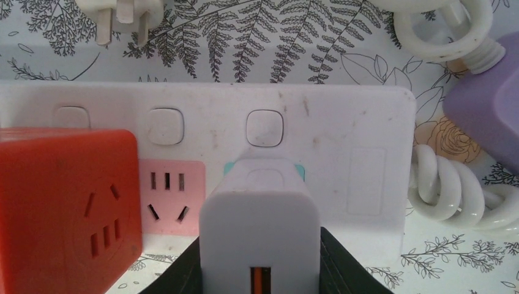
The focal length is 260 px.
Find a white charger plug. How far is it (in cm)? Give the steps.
Pixel: (260, 214)
Edge pixels: (199, 226), (319, 226)
Apparent span = 319 - 199 = 120 px
Actual span ≈ 2.8 cm
Depth = focal length * actual span / apparent span = 260 * 2.8 / 120 = 6.1 cm
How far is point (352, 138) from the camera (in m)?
0.105
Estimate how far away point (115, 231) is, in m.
0.097
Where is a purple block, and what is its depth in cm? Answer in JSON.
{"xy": [489, 116], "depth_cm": 10.4}
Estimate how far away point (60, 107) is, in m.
0.112
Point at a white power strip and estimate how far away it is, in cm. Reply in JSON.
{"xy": [343, 128], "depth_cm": 10.5}
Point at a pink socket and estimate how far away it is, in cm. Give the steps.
Pixel: (166, 196)
Edge pixels: (172, 160), (172, 234)
Apparent span = 234 - 160 = 74 px
Actual span ≈ 3.3 cm
Depth = focal length * actual span / apparent span = 260 * 3.3 / 74 = 11.6 cm
